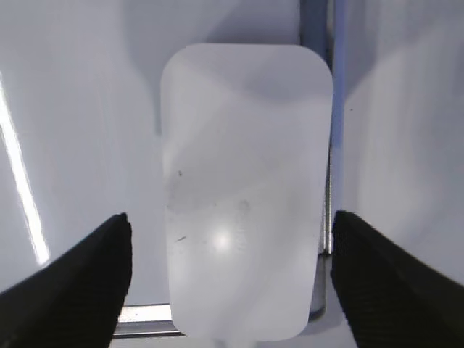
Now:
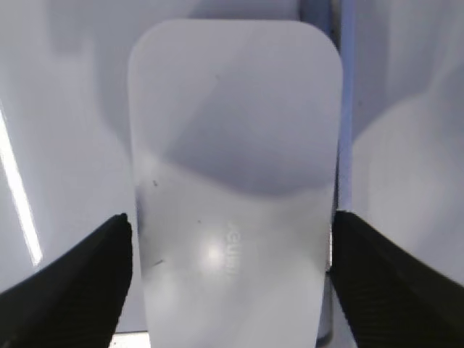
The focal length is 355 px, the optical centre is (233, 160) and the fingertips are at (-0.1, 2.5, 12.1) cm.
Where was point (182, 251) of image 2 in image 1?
[199, 231]
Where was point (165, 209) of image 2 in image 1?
[185, 193]
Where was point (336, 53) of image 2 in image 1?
[329, 71]
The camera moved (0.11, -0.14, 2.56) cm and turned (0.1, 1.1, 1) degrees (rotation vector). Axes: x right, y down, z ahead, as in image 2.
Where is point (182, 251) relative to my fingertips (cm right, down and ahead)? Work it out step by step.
Same point in image 1: (199, 231)
Lens distortion: small
With the camera's turn undone = (199, 231) rotated by (-0.1, -1.1, -1) degrees = (193, 232)
Parallax in y = 232 − 251 = -19 px
Pixels from centre = 232 − 160 = 72 px
Depth = (focal length × move down − pixels from centre × move ahead) / parallax = (355 × (-0.14) − 72 × 2.56) / (-19) = (-49.7 − 184.32) / (-19) = -234.02 / (-19) = 12.3 cm
Right of the camera = (x − centre x) × depth / focal length = (182 − 233) × 12.3 / 355 = -1.8 cm
Down from the camera = (y − centre y) × depth / focal length = (251 − 160) × 12.3 / 355 = 3.2 cm
From the fingertips = (right, down, depth) − fingertips = (-1.8, 3.2, 12.3) − (-0.1, 2.5, 12.1) = (-1.7, 0.7, 0.2) cm
Between the fingers? yes
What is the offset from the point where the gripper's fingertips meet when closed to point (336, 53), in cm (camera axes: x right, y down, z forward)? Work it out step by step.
Same point in image 1: (329, 71)
Lens distortion: small
With the camera's turn undone = (329, 71) rotated by (-0.1, -1.1, -1) degrees = (320, 71)
Parallax in y = 71 − 53 = 18 px
Pixels from centre = 71 − 160 = -89 px
Depth = (focal length × move down − pixels from centre × move ahead) / parallax = (355 × (-0.14) − (-89) × 2.56) / 18 = (-49.7 − (-227.84)) / 18 = 178.14 / 18 = 9.9 cm
Right of the camera = (x − centre x) × depth / focal length = (336 − 233) × 9.9 / 355 = 2.9 cm
Down from the camera = (y − centre y) × depth / focal length = (53 − 160) × 9.9 / 355 = -3.0 cm
From the fingertips = (right, down, depth) − fingertips = (2.9, -3.0, 9.9) − (-0.1, 2.5, 12.1) = (3.0, -5.5, -2.2) cm
Between the fingers? no
